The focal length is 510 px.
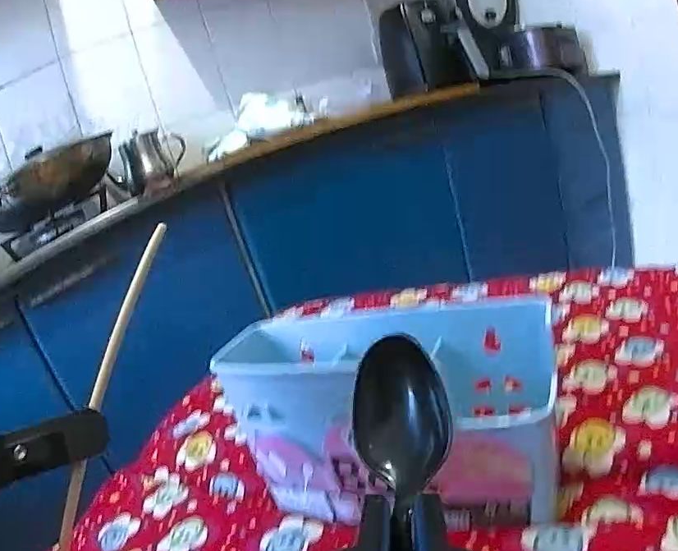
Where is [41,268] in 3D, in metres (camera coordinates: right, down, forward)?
(-0.456, -0.033, 0.679)

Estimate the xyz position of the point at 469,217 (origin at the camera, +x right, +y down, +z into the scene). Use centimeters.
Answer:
(28.9, -13.7, 110.4)

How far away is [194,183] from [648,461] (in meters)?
0.728

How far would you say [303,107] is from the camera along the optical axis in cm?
133.9

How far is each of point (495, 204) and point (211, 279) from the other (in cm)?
67.8

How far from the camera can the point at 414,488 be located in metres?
0.112

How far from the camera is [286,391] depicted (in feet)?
0.858

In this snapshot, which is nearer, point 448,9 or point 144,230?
point 144,230

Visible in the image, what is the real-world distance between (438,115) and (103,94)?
2.690 feet

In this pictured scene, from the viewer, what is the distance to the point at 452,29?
1203 millimetres

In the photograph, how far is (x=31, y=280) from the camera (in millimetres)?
673

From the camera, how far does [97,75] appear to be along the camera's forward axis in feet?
3.660

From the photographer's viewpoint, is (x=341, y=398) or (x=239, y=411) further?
(x=239, y=411)

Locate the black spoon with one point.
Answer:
(402,411)

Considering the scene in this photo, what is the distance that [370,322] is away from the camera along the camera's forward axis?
0.297 m

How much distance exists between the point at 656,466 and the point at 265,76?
1.351m

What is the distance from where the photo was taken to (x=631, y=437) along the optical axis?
0.846ft

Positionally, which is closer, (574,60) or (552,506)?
(552,506)
